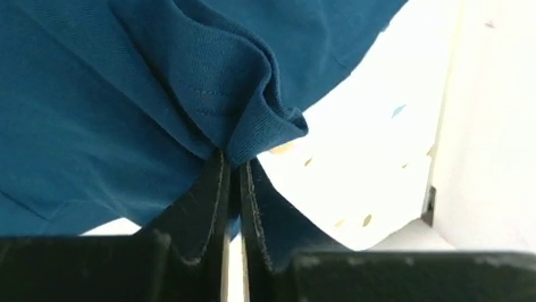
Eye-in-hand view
Question: if the hand moves 3 centimeters straight ahead, does it still fall short of the navy cloth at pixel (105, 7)
Answer: yes

Question: The navy cloth on the left side of the tool?
Answer: yes

